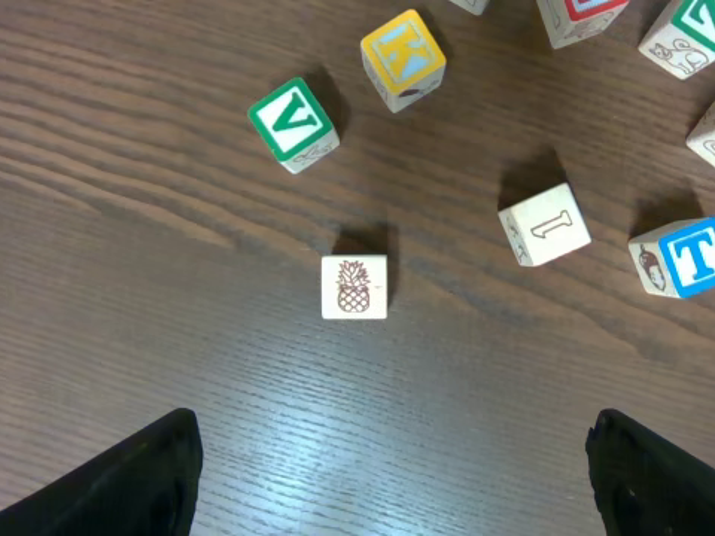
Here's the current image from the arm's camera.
[request] Point (x=5, y=280) and point (x=163, y=466): distance, in inches? Roughly is fine. Number only.
[reply] 10
[request] am i right that point (x=163, y=466) is further from camera than point (x=5, y=280)
[reply] no
[request] Does point (x=475, y=462) fall at a range of less than 14 inches from the camera?
[reply] yes
[request] Camera-to-point (x=64, y=372) range, in inches? Roughly is fine. Number only.
[reply] 11
